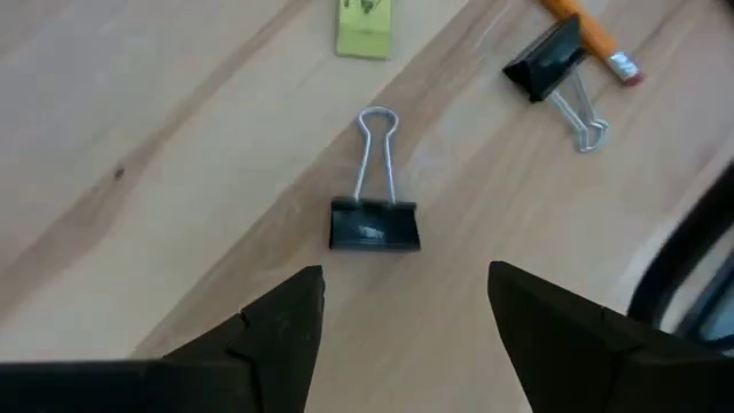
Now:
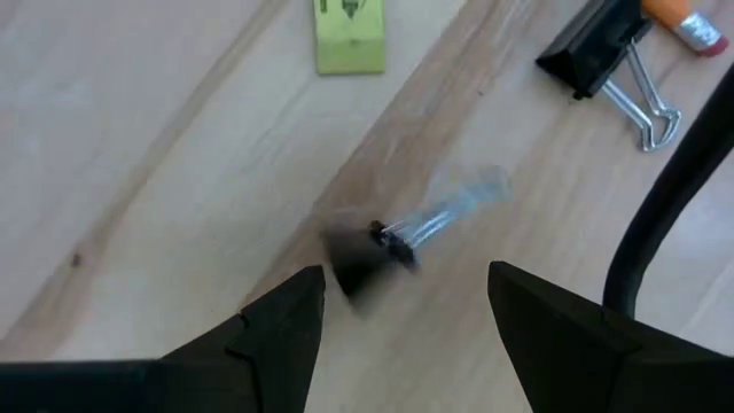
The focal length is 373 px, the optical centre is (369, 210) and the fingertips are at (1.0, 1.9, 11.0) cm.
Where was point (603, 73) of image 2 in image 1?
[552, 84]
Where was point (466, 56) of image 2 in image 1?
[450, 58]
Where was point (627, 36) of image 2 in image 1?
[572, 59]
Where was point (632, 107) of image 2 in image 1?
[572, 114]
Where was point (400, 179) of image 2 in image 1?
[392, 143]
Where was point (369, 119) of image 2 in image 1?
[372, 93]
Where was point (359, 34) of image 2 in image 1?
[372, 26]
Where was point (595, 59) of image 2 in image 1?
[546, 71]
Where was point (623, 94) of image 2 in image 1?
[566, 103]
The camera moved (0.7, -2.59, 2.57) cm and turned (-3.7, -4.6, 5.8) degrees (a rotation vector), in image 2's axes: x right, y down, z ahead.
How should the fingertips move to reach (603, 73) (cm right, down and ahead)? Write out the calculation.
In image 1: (552, 84)
Lens distortion: small
Without the rotation = (552, 84) rotated by (3.7, 4.6, -5.8) degrees = (580, 29)
Shift in y = 29 − 73 = -44 px
Pixels from centre = 29 − 210 = -181 px
Depth = (focal length × move down − pixels from centre × move ahead) / shift = (373 × (-2.59) − (-181) × 2.57) / (-44) = (-966.07 − (-465.17)) / (-44) = -500.9 / (-44) = 11.4 cm
Right of the camera = (x − centre x) × depth / focal length = (603 − 369) × 11.4 / 373 = 7.2 cm
Down from the camera = (y − centre y) × depth / focal length = (73 − 210) × 11.4 / 373 = -4.2 cm
Offset = (right, down, depth) − fingertips = (7.2, -4.2, 11.4) − (1.0, 1.9, 11.0) = (6.2, -6.1, 0.4) cm
Would the fingertips close on that exact spot? no
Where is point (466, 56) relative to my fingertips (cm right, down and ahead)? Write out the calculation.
In image 1: (450, 58)
Lens distortion: small
Without the rotation = (450, 58) rotated by (3.7, 4.6, -5.8) degrees = (467, 16)
Shift in y = 16 − 56 = -40 px
Pixels from centre = 16 − 210 = -194 px
Depth = (focal length × move down − pixels from centre × move ahead) / shift = (373 × (-2.59) − (-194) × 2.57) / (-40) = (-966.07 − (-498.58)) / (-40) = -467.49 / (-40) = 11.7 cm
Right of the camera = (x − centre x) × depth / focal length = (466 − 369) × 11.7 / 373 = 3.0 cm
Down from the camera = (y − centre y) × depth / focal length = (56 − 210) × 11.7 / 373 = -4.8 cm
Offset = (right, down, depth) − fingertips = (3.0, -4.8, 11.7) − (1.0, 1.9, 11.0) = (2.0, -6.7, 0.7) cm
Would the fingertips close on that exact spot? no
